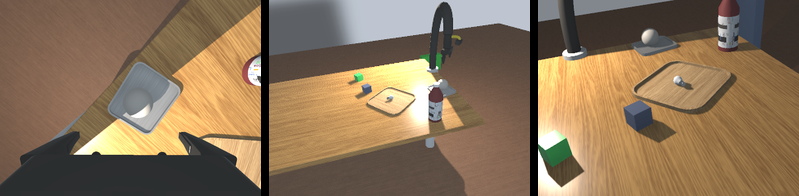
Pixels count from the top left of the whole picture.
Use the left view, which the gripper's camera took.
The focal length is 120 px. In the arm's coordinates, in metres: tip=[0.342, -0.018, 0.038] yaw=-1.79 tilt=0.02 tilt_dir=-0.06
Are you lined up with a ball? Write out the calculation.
Ball: at (138, 102)
Spot straight below the gripper: (129, 102)
Offset right in the picture ≈ 0.015 m
Offset up in the picture ≈ 0.001 m
Picture right, in the arm's axes = (cos(yaw), sin(yaw)) = (cos(-1.79), sin(-1.79)) = (-0.217, -0.976)
Picture up, in the arm's axes = (-sin(yaw), cos(yaw)) = (0.976, -0.217)
Move = offset right × picture right + offset up × picture up = 0.015 × (-0.217, -0.976) + 0.001 × (0.976, -0.217) = (-0.002, -0.015) m
Target = tip + move = (0.342, -0.018) + (-0.002, -0.015) = (0.340, -0.033) m
Distance to move = √((-0.002)² + (-0.015)²) = 0.015 m
Lined up (within 0.02 m)? 0.015 < 0.02, so yes
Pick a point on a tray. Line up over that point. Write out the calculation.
Tray: at (159, 92)
Spot straight below the gripper: (129, 102)
Offset right in the picture ≈ 0.072 m
Offset up in the picture ≈ 0.010 m
Picture right, in the arm's axes = (cos(yaw), sin(yaw)) = (cos(-1.79), sin(-1.79)) = (-0.217, -0.976)
Picture up, in the arm's axes = (-sin(yaw), cos(yaw)) = (0.976, -0.217)
Move = offset right × picture right + offset up × picture up = 0.072 × (-0.217, -0.976) + 0.010 × (0.976, -0.217) = (-0.006, -0.072) m
Target = tip + move = (0.342, -0.018) + (-0.006, -0.072) = (0.336, -0.090) m
Distance to move = √((-0.006)² + (-0.072)²) = 0.072 m
Lined up to begin with (within 0.02 m)? 0.072 ≥ 0.02, so no
